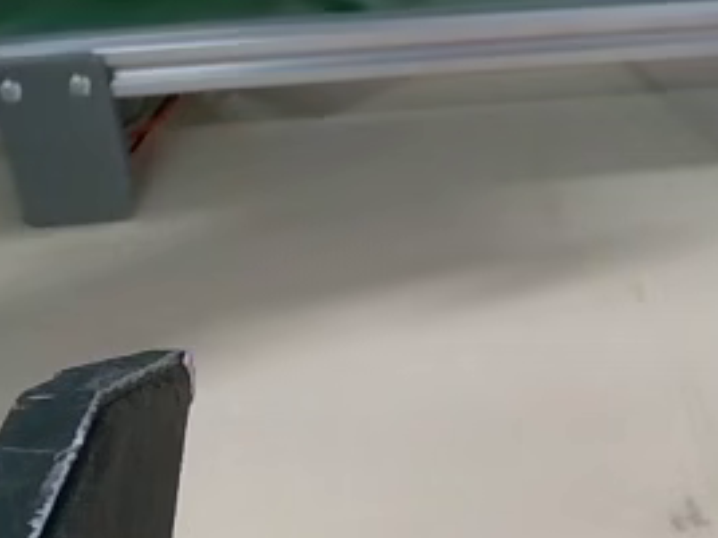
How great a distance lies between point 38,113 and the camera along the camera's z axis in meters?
0.347

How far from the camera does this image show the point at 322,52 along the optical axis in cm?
34.5

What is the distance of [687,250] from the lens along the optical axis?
37.4cm

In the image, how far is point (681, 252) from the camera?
37.3 centimetres

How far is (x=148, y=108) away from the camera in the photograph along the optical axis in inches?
16.16

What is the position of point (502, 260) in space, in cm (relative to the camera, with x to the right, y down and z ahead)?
(5.0, -0.3, 37.1)

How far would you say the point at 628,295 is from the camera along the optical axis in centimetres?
35.7

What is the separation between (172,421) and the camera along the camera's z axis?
0.095m

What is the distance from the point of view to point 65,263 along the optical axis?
37.6cm

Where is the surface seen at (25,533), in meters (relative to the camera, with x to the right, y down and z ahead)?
(-0.020, 0.016, 0.064)

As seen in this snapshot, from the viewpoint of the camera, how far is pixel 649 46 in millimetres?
365

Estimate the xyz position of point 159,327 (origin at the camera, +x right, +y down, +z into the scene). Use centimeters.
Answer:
(-6.5, 2.0, 35.1)
